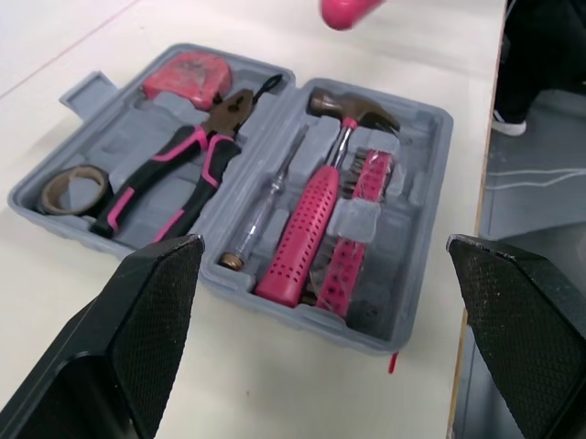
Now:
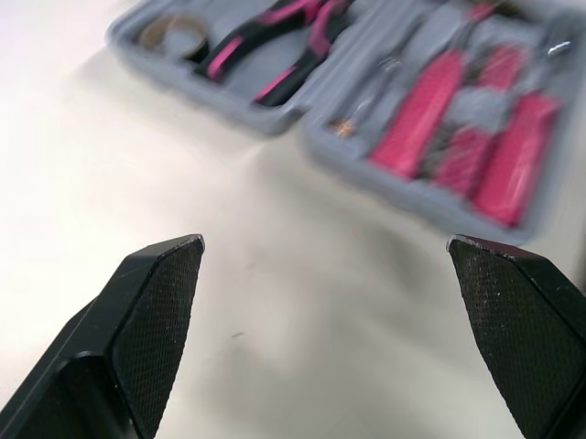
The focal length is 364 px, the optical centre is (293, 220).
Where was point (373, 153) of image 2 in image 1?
[261, 283]
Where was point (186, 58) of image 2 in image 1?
[85, 213]
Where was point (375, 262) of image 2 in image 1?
[273, 388]
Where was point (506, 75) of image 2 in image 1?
[378, 180]
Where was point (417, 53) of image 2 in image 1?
[301, 168]
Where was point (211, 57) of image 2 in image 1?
[110, 205]
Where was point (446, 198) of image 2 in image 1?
[326, 319]
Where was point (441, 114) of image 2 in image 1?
[324, 229]
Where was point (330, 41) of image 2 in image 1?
[222, 169]
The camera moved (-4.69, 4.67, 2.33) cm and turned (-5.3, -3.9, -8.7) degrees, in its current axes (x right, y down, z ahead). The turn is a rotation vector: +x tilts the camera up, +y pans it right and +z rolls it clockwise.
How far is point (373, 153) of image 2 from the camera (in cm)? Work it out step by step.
In image 1: (261, 283)
Lens distortion: small
Corrected for the turn = (261, 283) rotated by (5.3, 3.9, 8.7) degrees = (280, 245)
Shift in x = 280 - 373 = -93 px
Pixels from centre = 280 - 293 = -13 px
Depth = (focal length × move right - pixels from centre × move ahead) / shift = (364 × (-4.69) - (-13) × 2.33) / (-93) = (-1707.16 - (-30.29)) / (-93) = -1676.87 / (-93) = 18.0 cm
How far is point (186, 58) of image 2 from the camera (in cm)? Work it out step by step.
In image 1: (85, 213)
Lens distortion: small
Corrected for the turn = (85, 213) rotated by (5.3, 3.9, 8.7) degrees = (121, 151)
Shift in y = 151 - 58 = 93 px
Pixels from centre = 151 - 220 = -69 px
Depth = (focal length × move down - pixels from centre × move ahead) / shift = (364 × 4.67 - (-69) × 2.33) / 93 = (1699.88 - (-160.77)) / 93 = 1860.65 / 93 = 20.0 cm
